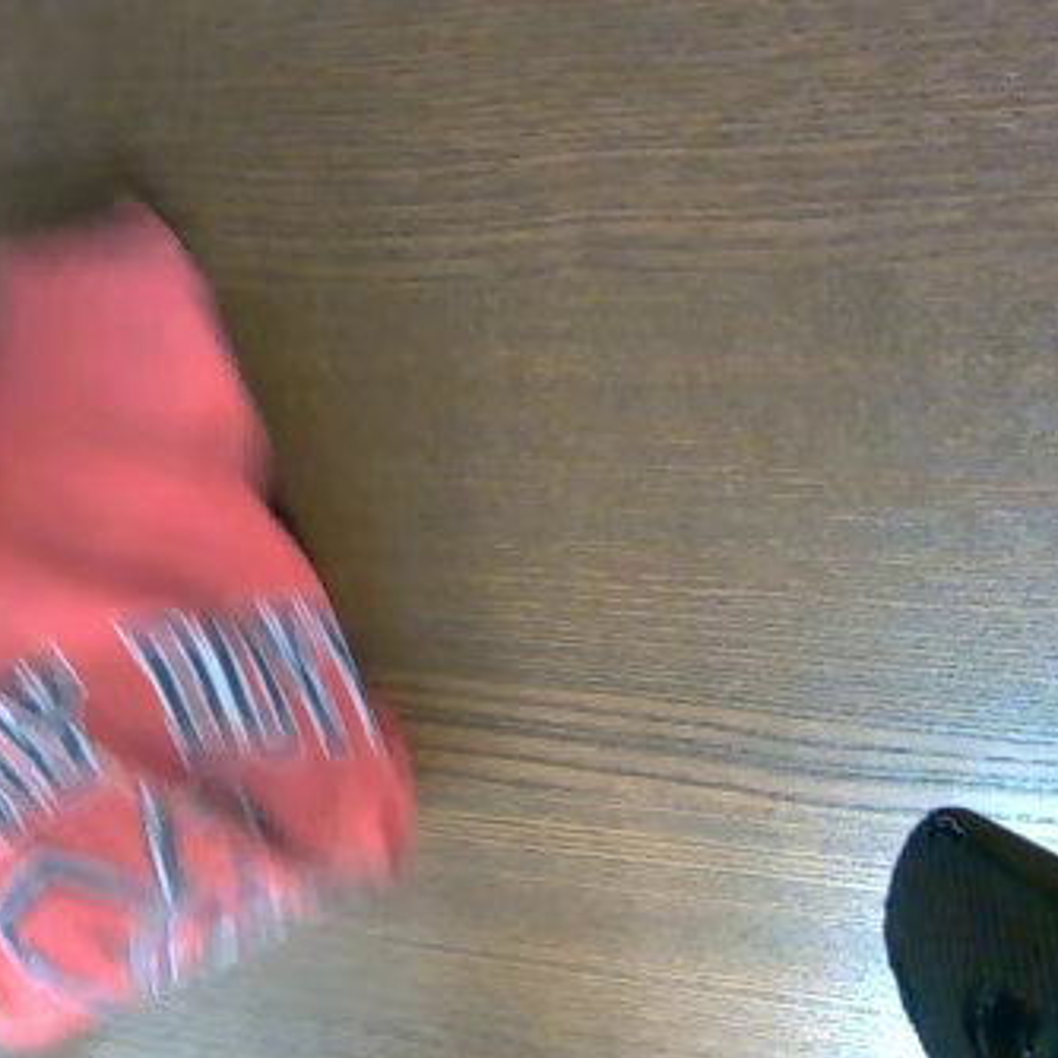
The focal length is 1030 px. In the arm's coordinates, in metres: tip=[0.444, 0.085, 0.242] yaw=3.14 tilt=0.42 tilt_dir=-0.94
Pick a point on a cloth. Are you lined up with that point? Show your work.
Cloth: at (118, 730)
Spot straight below the gripper: (612, 606)
Gap right in the picture ~ -0.145 m
Gap up in the picture ~ -0.036 m
Picture right, in the arm's axes = (cos(yaw), sin(yaw)) = (cos(3.14), sin(3.14)) = (-1.000, 0.002)
Picture up, in the arm's axes = (-sin(yaw), cos(yaw)) = (-0.002, -1.000)
Move = gap right * picture right + gap up * picture up = -0.145 * (-1.000, 0.002) + (-0.036) * (-0.002, -1.000) = (0.145, 0.036) m
Target = tip + move = (0.444, 0.085) + (0.145, 0.036) = (0.589, 0.121) m
Distance to move = sqrt(0.145**2 + 0.036**2) = 0.149 m
Lined up (within 0.02 m)? 0.149 >= 0.02, so no
